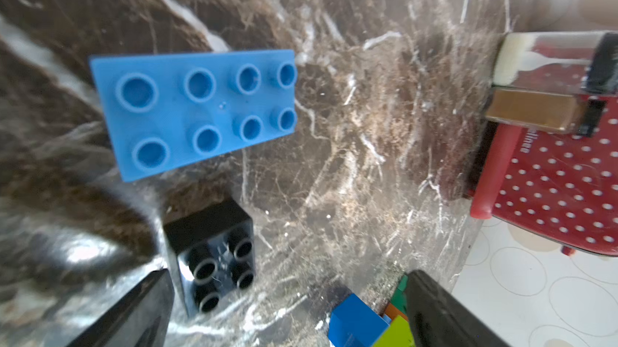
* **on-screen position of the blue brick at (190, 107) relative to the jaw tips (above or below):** Above.
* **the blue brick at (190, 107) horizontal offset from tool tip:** Left 29 millimeters.
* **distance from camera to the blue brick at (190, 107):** 75 millimeters.
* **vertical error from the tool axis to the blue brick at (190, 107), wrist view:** Up 63 millimeters.
